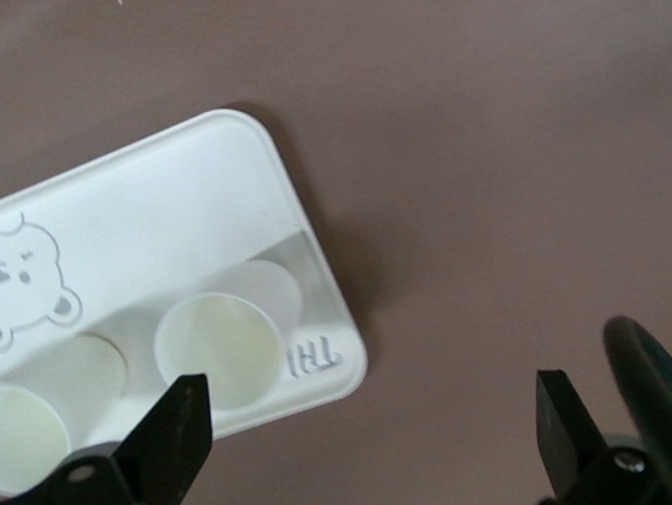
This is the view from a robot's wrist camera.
Estimate the gripper-frame move that brings the fingertips to the tray at (x=162, y=204).
A. right: 15.8cm; up: 1.5cm; forward: 22.5cm
B. left: 15.8cm; up: 1.5cm; forward: 22.5cm
B

